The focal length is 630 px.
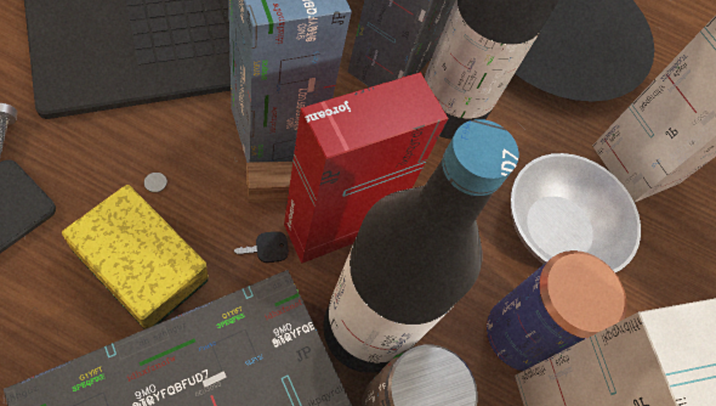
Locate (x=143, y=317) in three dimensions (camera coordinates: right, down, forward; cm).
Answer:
(-16.2, 8.6, 47.8)

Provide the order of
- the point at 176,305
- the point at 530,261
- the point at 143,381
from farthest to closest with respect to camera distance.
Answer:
the point at 530,261
the point at 176,305
the point at 143,381

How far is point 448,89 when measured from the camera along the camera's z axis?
0.579 metres

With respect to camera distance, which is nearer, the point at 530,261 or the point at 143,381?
the point at 143,381

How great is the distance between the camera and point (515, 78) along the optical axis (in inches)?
27.21

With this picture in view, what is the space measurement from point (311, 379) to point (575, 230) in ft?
1.006

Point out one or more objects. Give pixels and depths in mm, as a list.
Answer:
- sponge [137,257]: 496 mm
- coin [155,182]: 566 mm

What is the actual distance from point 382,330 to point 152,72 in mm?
357

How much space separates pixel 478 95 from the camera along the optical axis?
572 millimetres

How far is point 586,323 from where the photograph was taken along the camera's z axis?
443 millimetres

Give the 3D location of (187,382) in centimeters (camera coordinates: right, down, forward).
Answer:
(-11.9, 12.5, 44.6)

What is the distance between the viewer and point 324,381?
0.461 metres

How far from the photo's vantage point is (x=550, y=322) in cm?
45.1

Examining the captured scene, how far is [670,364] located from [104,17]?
0.576 meters

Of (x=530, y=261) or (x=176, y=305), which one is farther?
(x=530, y=261)

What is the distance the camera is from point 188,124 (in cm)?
60.0

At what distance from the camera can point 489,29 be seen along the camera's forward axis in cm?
49.9

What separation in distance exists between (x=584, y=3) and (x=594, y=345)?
19.14 inches
